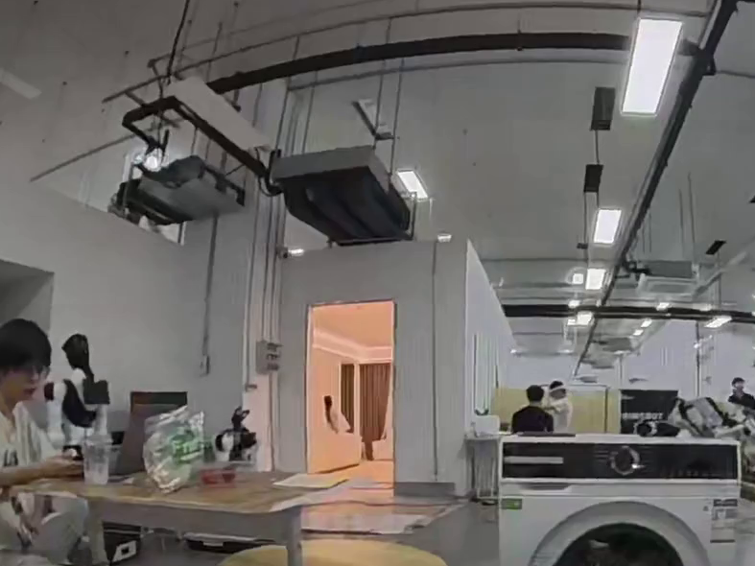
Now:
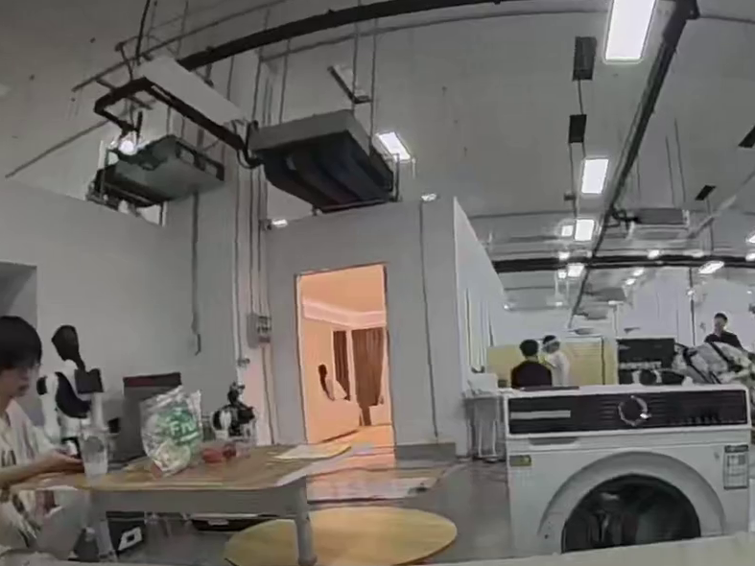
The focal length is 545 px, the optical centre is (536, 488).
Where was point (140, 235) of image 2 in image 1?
[158, 252]
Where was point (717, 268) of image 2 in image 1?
[723, 322]
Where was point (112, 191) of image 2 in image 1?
[134, 205]
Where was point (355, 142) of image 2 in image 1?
[374, 178]
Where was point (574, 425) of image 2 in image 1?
[566, 471]
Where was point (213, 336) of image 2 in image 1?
[222, 359]
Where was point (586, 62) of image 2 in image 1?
[605, 113]
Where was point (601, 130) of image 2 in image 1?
[615, 181]
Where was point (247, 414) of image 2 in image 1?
[250, 440]
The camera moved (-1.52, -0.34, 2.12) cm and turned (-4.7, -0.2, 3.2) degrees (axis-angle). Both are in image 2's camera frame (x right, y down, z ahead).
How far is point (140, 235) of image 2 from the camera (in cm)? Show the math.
Same point in image 1: (158, 252)
Lens distortion: too large to triangulate
Depth ≈ 442.1 cm
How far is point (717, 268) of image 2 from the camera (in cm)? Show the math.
Same point in image 1: (723, 322)
Lens distortion: too large to triangulate
Depth ≈ 739.6 cm
